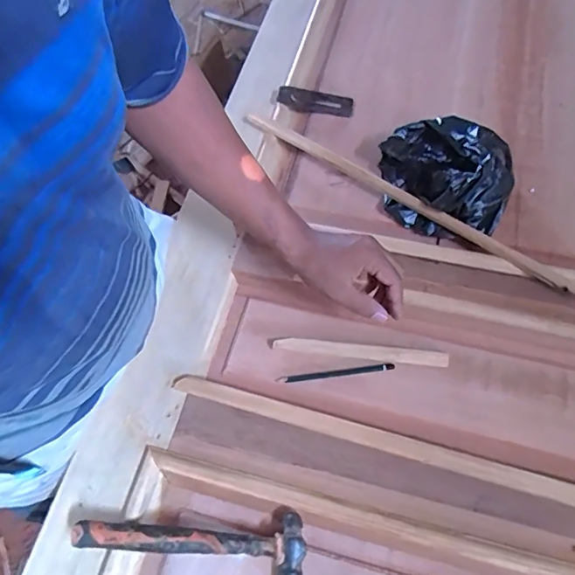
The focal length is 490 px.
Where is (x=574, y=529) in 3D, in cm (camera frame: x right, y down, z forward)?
(31.2, 26.3, 53.4)

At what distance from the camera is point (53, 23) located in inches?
10.22

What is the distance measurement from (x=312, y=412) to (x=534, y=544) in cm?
27.6

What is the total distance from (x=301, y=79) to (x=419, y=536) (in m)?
0.789

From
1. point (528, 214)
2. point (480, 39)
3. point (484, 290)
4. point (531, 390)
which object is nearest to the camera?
point (531, 390)

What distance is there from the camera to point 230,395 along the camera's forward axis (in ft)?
2.053

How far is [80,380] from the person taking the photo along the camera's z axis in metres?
0.445

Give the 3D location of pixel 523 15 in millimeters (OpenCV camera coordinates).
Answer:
(495, -572, 1031)

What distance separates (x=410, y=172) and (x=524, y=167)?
0.198 meters

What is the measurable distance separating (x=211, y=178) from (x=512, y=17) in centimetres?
87.1

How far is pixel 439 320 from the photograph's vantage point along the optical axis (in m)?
0.678

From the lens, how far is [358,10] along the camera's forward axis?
1.091 meters

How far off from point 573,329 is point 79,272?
1.945 feet

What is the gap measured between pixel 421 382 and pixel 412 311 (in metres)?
0.103

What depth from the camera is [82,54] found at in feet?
0.937

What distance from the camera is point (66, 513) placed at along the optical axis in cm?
57.3

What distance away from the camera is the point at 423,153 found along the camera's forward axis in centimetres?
72.0

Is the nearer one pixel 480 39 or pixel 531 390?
pixel 531 390

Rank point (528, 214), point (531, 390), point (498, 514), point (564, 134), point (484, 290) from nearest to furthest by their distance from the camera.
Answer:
point (498, 514)
point (531, 390)
point (484, 290)
point (528, 214)
point (564, 134)

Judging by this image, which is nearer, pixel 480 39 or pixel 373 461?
pixel 373 461

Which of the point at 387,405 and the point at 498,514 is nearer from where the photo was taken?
the point at 498,514

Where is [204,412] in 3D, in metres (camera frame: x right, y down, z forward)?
(-0.105, 0.158, 0.622)

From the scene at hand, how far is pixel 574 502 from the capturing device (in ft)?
1.776
